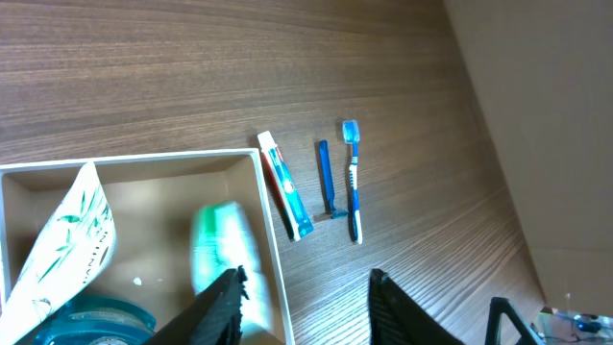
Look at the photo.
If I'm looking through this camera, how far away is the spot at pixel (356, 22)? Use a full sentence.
From the lens, the spot at pixel (356, 22) is about 551 millimetres away.

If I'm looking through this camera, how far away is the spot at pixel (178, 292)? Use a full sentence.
From the lens, the spot at pixel (178, 292) is about 327 millimetres away.

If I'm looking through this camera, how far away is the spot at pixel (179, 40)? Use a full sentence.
From the lens, the spot at pixel (179, 40) is about 379 millimetres away.

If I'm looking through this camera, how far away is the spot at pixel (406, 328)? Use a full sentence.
From the lens, the spot at pixel (406, 328) is about 60 millimetres away.

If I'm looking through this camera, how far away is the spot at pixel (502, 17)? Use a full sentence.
From the lens, the spot at pixel (502, 17) is about 662 millimetres away.

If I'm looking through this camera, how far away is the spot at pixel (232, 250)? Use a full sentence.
From the lens, the spot at pixel (232, 250) is about 288 millimetres away.

